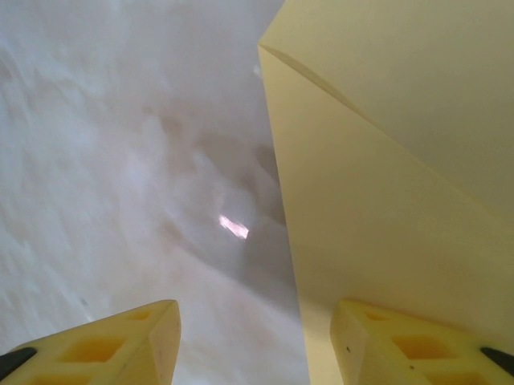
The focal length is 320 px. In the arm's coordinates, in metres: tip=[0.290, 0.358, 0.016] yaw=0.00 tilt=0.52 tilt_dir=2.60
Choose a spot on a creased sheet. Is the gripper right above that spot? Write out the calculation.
Creased sheet: pixel (385, 200)
Spot straight below the gripper: (271, 301)
Error right in the picture ≈ 0.032 m
Error up in the picture ≈ 0.036 m
Picture right, in the arm's axes = (cos(yaw), sin(yaw)) = (cos(0.00), sin(0.00)) = (1.000, 0.000)
Picture up, in the arm's axes = (-sin(yaw), cos(yaw)) = (0.000, 1.000)
Move = error right × picture right + error up × picture up = 0.032 × (1.000, 0.000) + 0.036 × (0.000, 1.000) = (0.032, 0.036) m
New position = tip + move = (0.290, 0.358) + (0.032, 0.036) = (0.322, 0.394) m
Distance to move = √(0.032² + 0.036²) = 0.048 m
Lined up (within 0.02 m)? 0.048 ≥ 0.02, so no
